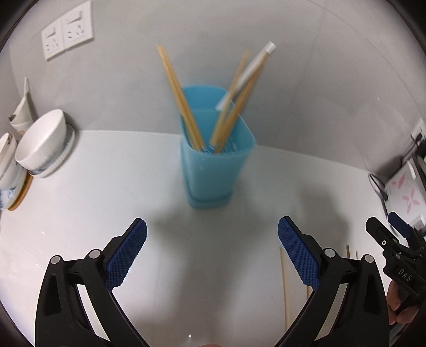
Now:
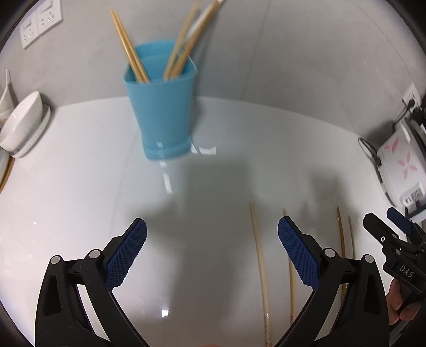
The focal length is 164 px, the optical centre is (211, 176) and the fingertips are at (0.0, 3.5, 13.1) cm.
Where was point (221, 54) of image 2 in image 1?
[260, 104]
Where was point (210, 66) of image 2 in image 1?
[248, 113]
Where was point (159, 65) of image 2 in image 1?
[208, 118]
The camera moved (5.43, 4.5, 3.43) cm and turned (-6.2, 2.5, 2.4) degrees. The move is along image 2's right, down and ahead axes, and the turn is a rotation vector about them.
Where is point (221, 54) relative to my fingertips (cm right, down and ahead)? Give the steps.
Match in image 1: (260, 104)
Lens distortion: too large to triangulate
Estimated depth ≈ 22.9 cm
Right of the camera ≈ 1.8 cm
Down from the camera ≈ -21.2 cm
Offset = (right, down, depth) - fingertips = (1.8, -21.2, 22.9) - (0.0, 3.5, 13.1) = (1.8, -24.7, 9.8) cm
Between the fingers? no
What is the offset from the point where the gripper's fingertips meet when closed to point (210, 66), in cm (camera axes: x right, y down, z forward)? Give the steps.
Match in image 1: (248, 113)
Lens distortion: too large to triangulate
Estimated depth ≈ 25.2 cm
Right of the camera ≈ -0.1 cm
Down from the camera ≈ -20.1 cm
Offset = (right, down, depth) - fingertips = (-0.1, -20.1, 25.2) - (0.0, 3.5, 13.1) = (-0.1, -23.6, 12.1) cm
Between the fingers? no
